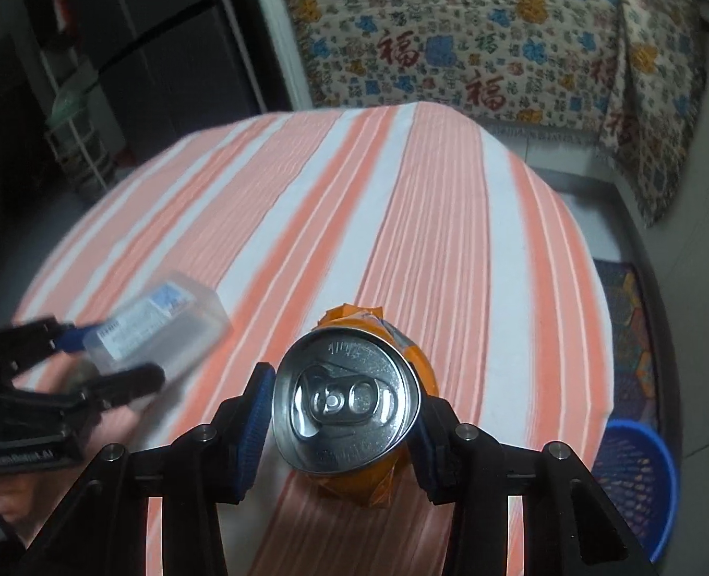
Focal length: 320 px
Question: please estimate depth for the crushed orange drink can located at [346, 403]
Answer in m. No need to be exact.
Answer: It's roughly 0.10 m from the lens.

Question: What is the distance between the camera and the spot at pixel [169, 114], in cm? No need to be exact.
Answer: I'd say 104 cm.

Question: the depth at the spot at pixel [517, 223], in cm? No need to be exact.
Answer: I'd say 22 cm.

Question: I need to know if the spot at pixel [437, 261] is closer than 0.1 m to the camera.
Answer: no

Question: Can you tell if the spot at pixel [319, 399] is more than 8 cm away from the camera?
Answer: yes

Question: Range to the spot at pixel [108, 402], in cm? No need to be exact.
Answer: Approximately 11 cm.

